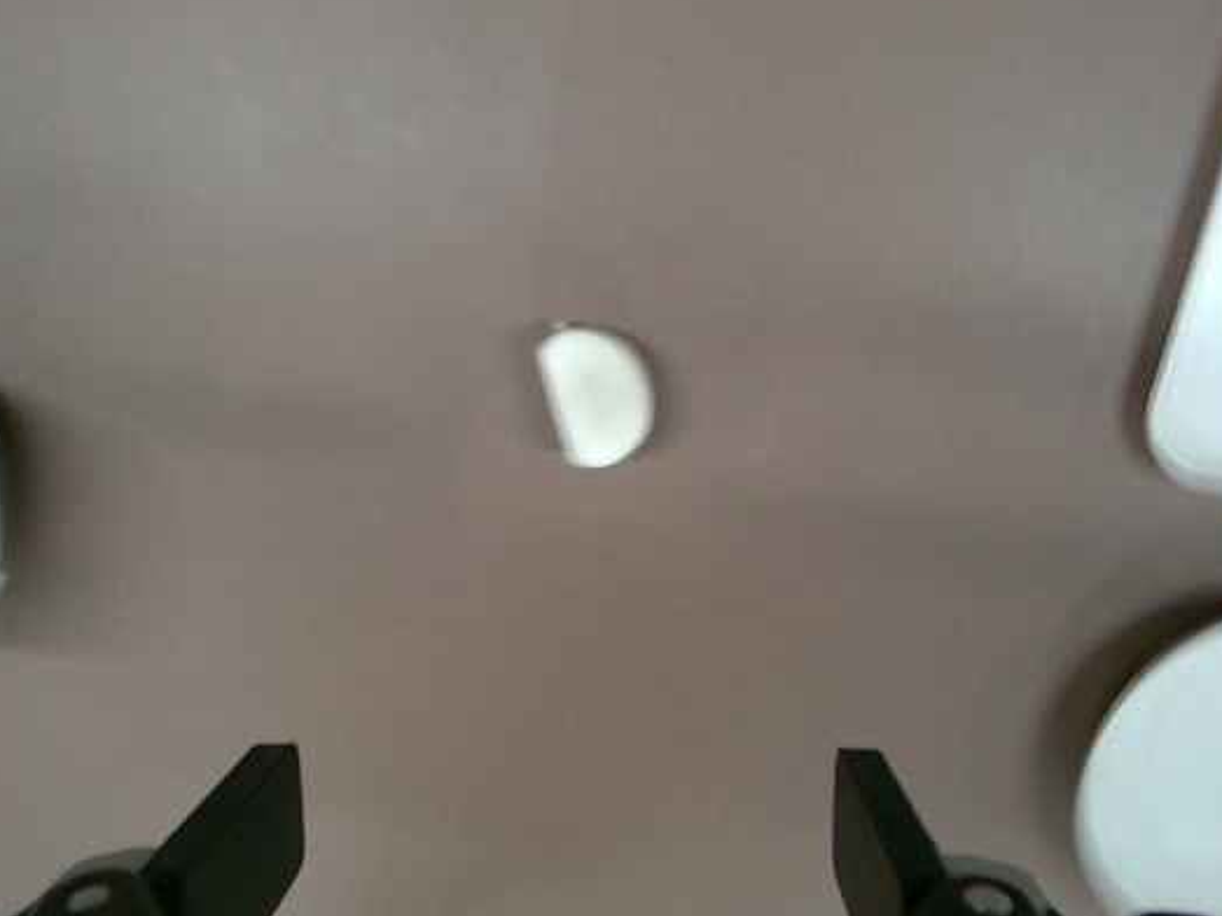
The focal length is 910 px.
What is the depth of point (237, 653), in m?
0.485
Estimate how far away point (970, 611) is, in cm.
46.0
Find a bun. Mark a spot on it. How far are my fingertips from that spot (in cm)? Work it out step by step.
Where the fingertips would meet: at (567, 801), depth ≈ 16.4 cm
Bun: at (596, 396), depth ≈ 40.3 cm
Forward = object depth − fingertip depth = 40.3 − 16.4 = 23.9 cm
Right of the fingertips ≈ -0.2 cm
Down from the fingertips ≈ -9.0 cm
Total distance = √(forward² + right² + down²) = √(23.9² + (-0.2)² + (-9.0)²) = 25.5 cm
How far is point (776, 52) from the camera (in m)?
0.396
